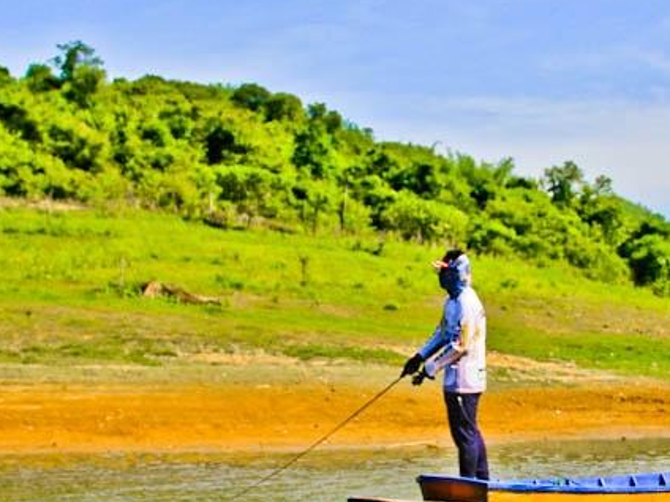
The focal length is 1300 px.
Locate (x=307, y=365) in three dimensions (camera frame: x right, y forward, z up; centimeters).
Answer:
(-51, 2439, -215)

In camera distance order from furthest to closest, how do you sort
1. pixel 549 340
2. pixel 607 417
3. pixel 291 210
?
pixel 291 210
pixel 549 340
pixel 607 417

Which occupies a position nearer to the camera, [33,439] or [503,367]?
[33,439]

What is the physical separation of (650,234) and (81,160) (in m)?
26.7

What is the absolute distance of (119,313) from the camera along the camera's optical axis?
26.6 metres

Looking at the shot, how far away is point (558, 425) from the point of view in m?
21.8

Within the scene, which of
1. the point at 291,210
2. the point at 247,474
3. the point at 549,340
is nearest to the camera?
the point at 247,474

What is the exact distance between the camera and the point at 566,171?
65.4 m

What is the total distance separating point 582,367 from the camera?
28488mm

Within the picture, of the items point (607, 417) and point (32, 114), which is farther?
point (32, 114)

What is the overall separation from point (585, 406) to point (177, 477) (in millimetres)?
10493

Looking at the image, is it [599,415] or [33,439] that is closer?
[33,439]

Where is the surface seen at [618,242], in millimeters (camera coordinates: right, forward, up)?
(13024, 58905, 423)

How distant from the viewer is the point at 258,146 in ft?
188

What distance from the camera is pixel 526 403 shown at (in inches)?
932

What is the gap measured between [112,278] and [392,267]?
32.1 feet

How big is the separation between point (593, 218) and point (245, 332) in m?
38.3

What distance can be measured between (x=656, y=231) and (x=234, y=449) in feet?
152

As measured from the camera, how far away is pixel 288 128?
69.0m

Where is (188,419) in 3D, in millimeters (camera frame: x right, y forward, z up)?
(-2190, 19674, -2539)

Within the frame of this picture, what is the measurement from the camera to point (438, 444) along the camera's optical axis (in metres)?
19.5

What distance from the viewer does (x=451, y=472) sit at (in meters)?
16.4

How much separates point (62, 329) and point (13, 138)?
23053 millimetres
